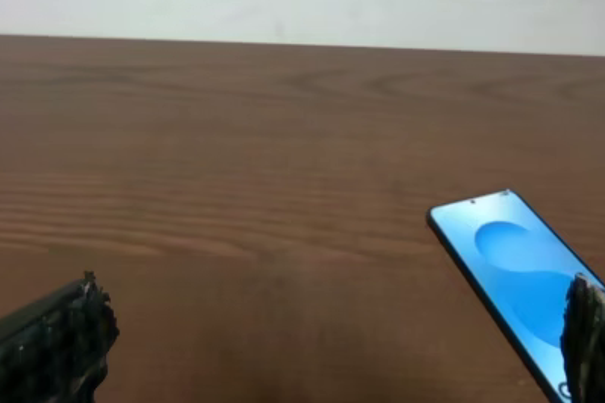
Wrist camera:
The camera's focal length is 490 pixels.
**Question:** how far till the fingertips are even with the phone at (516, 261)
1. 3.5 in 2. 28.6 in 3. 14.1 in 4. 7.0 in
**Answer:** 4

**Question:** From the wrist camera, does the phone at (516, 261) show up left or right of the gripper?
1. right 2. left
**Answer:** 1

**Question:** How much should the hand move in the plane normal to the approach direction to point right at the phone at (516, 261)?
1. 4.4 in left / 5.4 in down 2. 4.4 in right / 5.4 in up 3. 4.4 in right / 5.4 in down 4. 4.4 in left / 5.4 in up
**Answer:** 3

